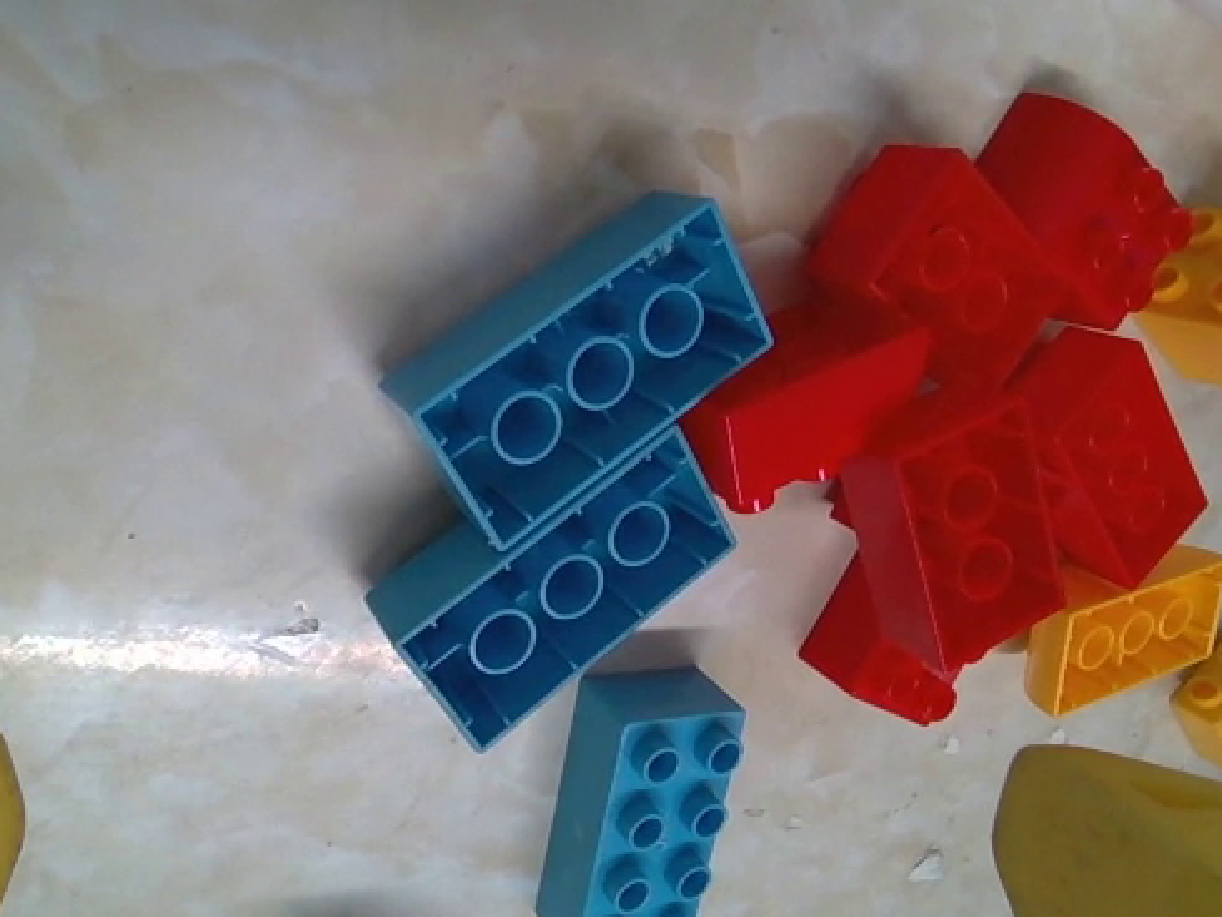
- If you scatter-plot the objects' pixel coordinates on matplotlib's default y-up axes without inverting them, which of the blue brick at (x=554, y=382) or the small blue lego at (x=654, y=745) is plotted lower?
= the blue brick
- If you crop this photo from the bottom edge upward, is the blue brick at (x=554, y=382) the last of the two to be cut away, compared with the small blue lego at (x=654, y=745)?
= yes
